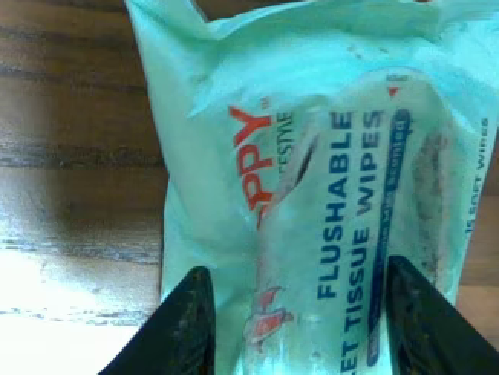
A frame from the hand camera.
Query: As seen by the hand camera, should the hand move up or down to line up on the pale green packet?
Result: up
